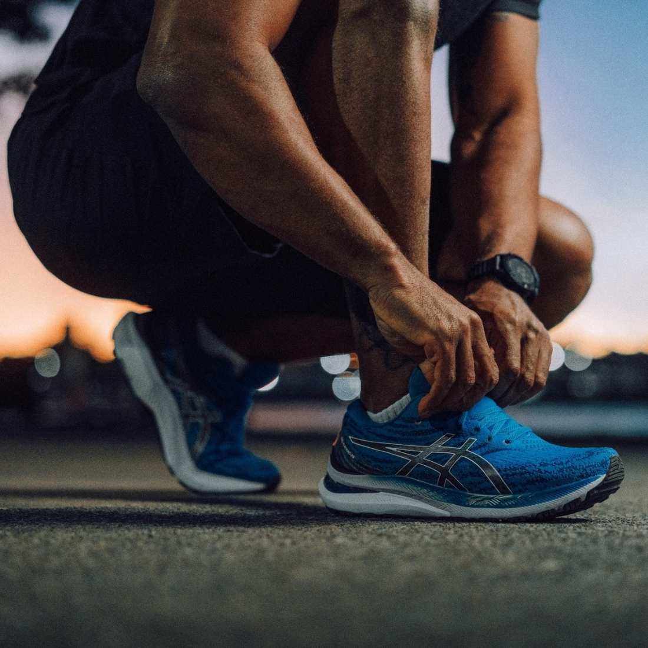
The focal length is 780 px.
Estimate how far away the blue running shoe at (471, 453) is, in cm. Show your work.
Opposite edges: (330, 451), (624, 470)
True span across the view ~ 36.1 cm
Apparent span = sqrt((624 - 330)**2 + (470 - 451)**2) = 295 px
Depth = focal length * true span / apparent span = 780 * 36.1 / 295 = 95.5 cm
